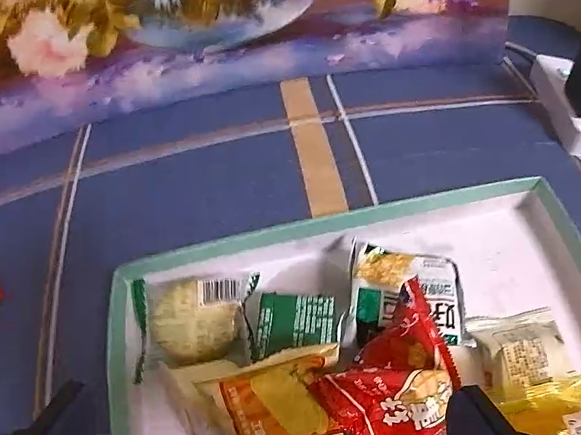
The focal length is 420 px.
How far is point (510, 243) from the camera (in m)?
0.251
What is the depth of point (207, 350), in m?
0.221
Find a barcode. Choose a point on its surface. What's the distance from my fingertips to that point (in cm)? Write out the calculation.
Where the fingertips would meet: at (271, 377), depth ~ 12.9 cm
Barcode: at (217, 292), depth ~ 24.1 cm
Ahead = object depth - fingertip depth = 24.1 - 12.9 = 11.2 cm
Right of the fingertips ~ -3.0 cm
Down from the fingertips ~ -1.9 cm
Distance = sqrt(ahead**2 + right**2 + down**2) = sqrt(11.2**2 + (-3.0)**2 + (-1.9)**2) = 11.7 cm
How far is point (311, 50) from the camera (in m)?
0.347
